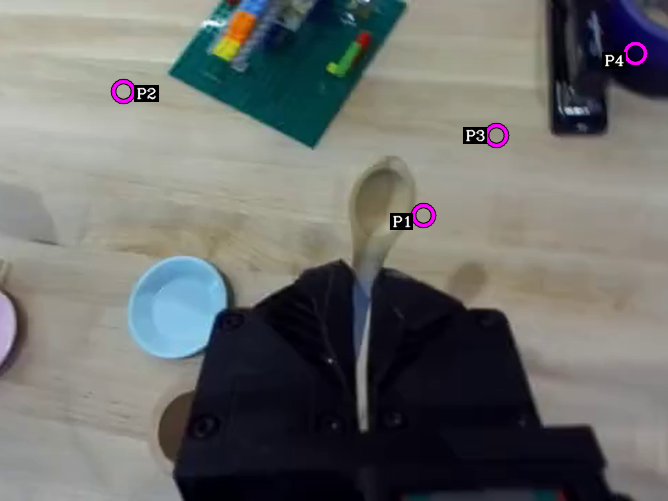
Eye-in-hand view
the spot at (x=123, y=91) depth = 47.5 centimetres
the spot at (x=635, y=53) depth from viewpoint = 35.3 centimetres
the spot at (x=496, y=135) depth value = 40.3 centimetres
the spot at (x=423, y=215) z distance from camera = 39.5 centimetres
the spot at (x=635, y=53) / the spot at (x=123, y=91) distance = 42.7 centimetres
